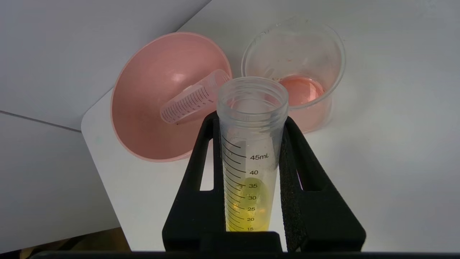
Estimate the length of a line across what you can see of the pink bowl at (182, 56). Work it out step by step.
True span ~ 14.9 cm
Edge pixels: (133, 154), (197, 34)
Apparent span = sqrt((197 - 133)**2 + (154 - 34)**2) = 136 px
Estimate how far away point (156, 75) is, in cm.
30.4
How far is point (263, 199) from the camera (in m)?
0.13
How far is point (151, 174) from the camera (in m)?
0.33
